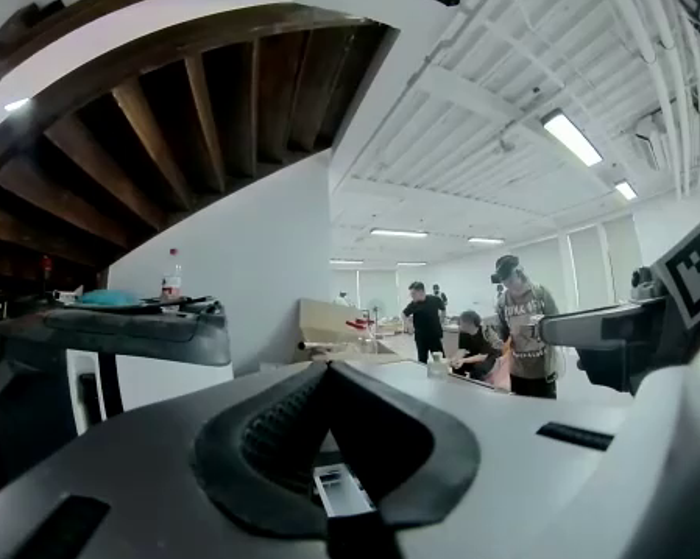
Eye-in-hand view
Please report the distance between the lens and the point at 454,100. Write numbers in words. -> one hundred twenty-eight centimetres
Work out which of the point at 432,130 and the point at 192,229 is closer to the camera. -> the point at 192,229
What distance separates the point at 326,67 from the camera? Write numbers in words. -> ninety-nine centimetres
